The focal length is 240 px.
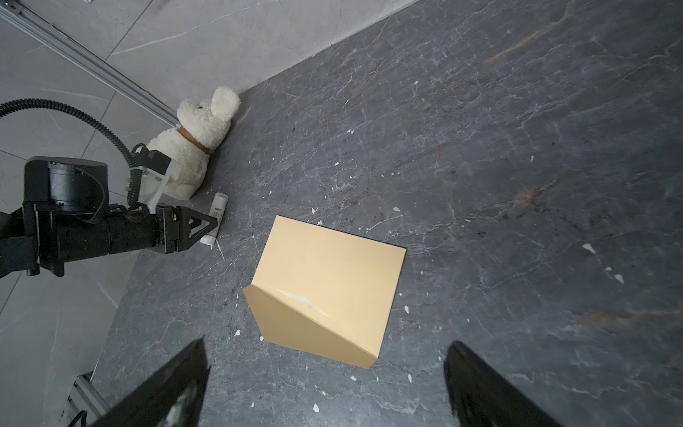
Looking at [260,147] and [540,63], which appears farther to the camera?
[260,147]

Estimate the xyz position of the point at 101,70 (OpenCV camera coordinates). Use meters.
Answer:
(-0.670, -0.374, 0.632)

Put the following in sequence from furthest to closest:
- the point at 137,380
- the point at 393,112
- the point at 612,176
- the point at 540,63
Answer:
the point at 137,380 > the point at 393,112 > the point at 540,63 > the point at 612,176

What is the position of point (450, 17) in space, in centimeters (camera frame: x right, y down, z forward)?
(15.3, -26.0, 35.2)

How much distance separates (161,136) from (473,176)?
618 millimetres

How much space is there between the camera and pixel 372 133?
1.157 ft

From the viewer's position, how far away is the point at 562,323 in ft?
0.639

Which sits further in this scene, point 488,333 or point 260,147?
point 260,147

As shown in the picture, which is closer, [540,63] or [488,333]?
[488,333]

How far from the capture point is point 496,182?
0.251m

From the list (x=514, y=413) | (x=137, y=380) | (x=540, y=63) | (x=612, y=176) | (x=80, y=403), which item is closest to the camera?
(x=514, y=413)

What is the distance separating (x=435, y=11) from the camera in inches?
14.61

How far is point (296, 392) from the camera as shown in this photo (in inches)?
10.99

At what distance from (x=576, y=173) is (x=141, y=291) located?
2.571ft

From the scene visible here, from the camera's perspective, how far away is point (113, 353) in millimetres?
521

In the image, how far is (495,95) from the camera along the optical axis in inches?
11.11

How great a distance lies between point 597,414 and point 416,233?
6.69 inches

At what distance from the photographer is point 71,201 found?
25.4cm

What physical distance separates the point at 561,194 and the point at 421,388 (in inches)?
8.00

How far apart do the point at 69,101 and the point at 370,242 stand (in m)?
0.858

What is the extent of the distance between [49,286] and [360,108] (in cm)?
81.9

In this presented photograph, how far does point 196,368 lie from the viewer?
7.8 cm

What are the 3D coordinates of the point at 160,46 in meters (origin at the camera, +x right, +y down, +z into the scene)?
(-0.442, -0.384, 0.564)
